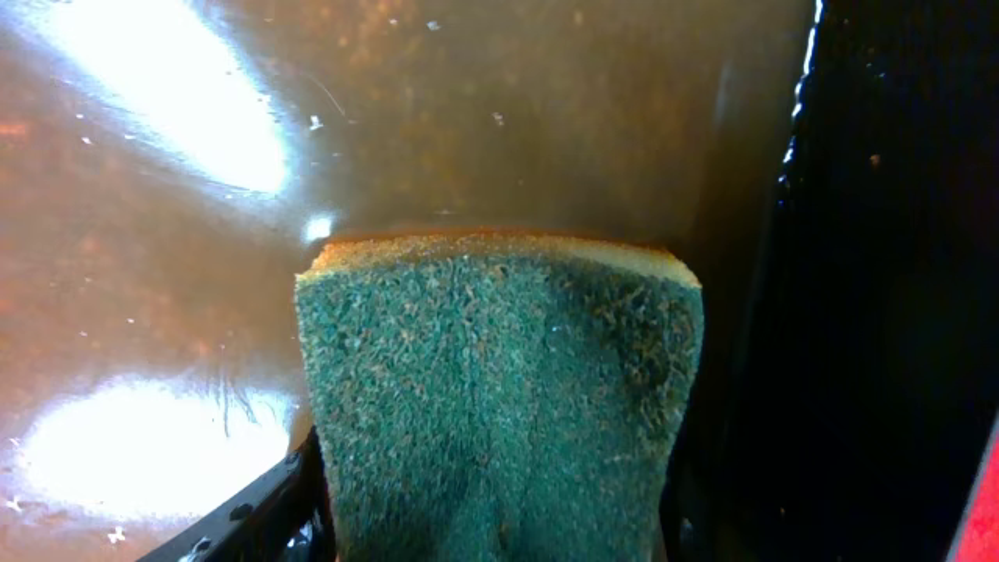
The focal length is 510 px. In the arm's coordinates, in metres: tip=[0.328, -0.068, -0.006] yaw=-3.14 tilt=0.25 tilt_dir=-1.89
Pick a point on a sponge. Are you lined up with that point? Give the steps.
Sponge: pixel (500, 408)
Where the gripper would land: (496, 461)
Gap right in the image ≈ -0.001 m
Gap up in the image ≈ 0.015 m
Image right, in the arm's axes = (cos(yaw), sin(yaw)) = (cos(-3.14), sin(-3.14)) = (-1.000, -0.002)
Image up, in the arm's axes = (-sin(yaw), cos(yaw)) = (0.002, -1.000)
Move = gap right * image right + gap up * image up = -0.001 * (-1.000, -0.002) + 0.015 * (0.002, -1.000) = (0.001, -0.015) m
Goal = tip + move = (0.328, -0.068) + (0.001, -0.015) = (0.329, -0.083) m
Distance to move = sqrt(0.001^2 + (-0.015)^2) = 0.015 m
Lined up (within 0.02 m)? 0.015 < 0.02, so yes
